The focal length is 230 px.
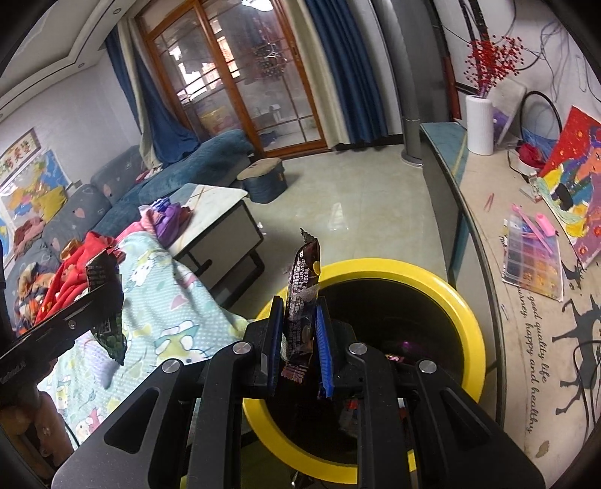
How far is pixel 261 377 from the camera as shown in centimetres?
6.6

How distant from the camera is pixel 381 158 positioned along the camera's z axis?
5.300 ft

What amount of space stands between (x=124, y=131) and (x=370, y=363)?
383.9 cm

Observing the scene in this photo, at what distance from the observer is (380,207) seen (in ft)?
3.949

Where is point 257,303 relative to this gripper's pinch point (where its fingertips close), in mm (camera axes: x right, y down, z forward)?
(-183, 211, 855)

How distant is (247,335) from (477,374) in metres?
0.225

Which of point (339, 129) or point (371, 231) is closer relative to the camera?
point (371, 231)

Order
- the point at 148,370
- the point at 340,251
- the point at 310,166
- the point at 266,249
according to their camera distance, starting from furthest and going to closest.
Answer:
the point at 310,166, the point at 266,249, the point at 340,251, the point at 148,370

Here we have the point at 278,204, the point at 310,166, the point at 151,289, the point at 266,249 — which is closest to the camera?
the point at 151,289

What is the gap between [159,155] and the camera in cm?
201.6

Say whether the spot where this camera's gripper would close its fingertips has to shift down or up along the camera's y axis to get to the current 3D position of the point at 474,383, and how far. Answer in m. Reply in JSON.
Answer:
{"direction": "down", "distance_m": 0.096}

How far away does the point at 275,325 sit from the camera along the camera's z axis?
3.74 inches

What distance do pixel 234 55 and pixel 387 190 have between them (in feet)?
6.620

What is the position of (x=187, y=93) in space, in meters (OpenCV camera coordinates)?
(-1.309, -1.794, 2.030)

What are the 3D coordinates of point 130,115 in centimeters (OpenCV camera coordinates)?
(-230.3, -180.0, 212.9)

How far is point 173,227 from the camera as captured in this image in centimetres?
75.5

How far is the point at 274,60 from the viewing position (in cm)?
164.7

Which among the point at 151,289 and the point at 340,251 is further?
the point at 340,251

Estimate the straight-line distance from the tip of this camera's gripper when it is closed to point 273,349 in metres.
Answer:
0.051

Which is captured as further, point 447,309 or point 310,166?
point 310,166

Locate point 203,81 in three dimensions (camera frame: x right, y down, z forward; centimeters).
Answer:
(-105.0, -182.3, 190.5)

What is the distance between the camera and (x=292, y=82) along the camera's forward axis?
1.770 meters

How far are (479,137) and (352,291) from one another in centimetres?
67.9

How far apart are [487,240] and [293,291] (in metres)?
0.431

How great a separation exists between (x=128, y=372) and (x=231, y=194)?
773 mm

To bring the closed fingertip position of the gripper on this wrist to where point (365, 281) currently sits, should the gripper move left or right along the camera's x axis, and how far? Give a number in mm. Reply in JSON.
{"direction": "right", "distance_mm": 89}

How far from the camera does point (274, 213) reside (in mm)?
1493
